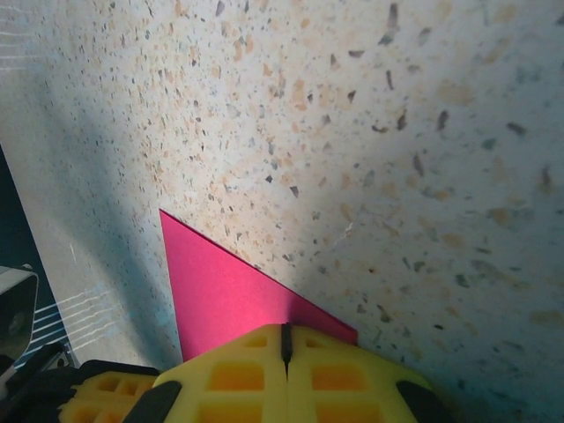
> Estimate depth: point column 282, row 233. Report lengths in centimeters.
8.5 centimeters
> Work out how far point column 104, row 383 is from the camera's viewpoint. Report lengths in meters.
0.171 meters
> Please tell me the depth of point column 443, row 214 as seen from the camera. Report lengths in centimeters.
5.4 centimeters
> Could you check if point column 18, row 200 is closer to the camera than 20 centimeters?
no
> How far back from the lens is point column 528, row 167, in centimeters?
4.4 centimeters
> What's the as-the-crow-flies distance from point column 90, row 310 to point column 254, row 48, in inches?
14.3 inches
